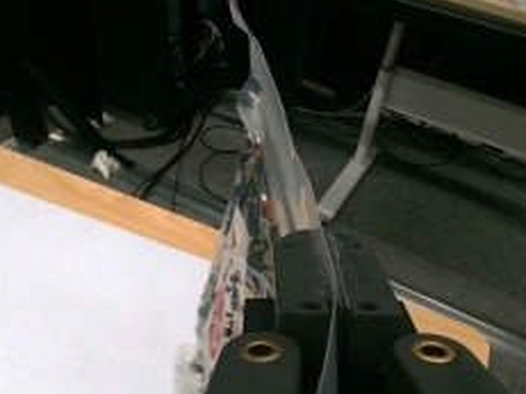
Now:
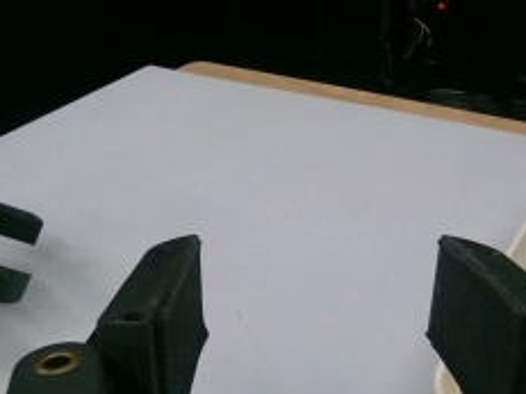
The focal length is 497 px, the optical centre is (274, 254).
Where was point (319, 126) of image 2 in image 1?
[54, 253]
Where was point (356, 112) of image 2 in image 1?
[94, 233]
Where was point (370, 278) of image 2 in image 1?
out of view
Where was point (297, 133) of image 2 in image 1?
[29, 262]
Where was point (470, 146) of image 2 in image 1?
[192, 286]
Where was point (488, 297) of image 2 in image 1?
on the gripper
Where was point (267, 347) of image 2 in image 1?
out of view
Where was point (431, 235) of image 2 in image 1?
out of view
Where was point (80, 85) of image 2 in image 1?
out of view
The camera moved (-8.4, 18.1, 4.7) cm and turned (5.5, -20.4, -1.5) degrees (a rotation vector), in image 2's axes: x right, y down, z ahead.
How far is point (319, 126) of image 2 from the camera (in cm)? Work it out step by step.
In image 1: (54, 253)
Lens distortion: small
Without the rotation = (54, 253) rotated by (-5.5, 20.4, 1.5) degrees = (243, 296)
Shift in y = 296 - 126 = 170 px
Pixels from centre = 296 - 254 = 42 px
Depth = (focal length · move down - pixels from centre · move ahead) / shift = (497 · 18.1 - 42 · 4.7) / 170 = (8995.7 - 197.4) / 170 = 8798.3 / 170 = 51.8 cm
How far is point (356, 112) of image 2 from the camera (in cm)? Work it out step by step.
In image 1: (94, 233)
Lens distortion: small
Without the rotation = (94, 233) rotated by (-5.5, 20.4, 1.5) degrees = (278, 279)
Shift in y = 279 - 112 = 167 px
Pixels from centre = 279 - 254 = 25 px
Depth = (focal length · move down - pixels from centre · move ahead) / shift = (497 · 18.1 - 25 · 4.7) / 167 = (8995.7 - 117.5) / 167 = 8878.2 / 167 = 53.2 cm
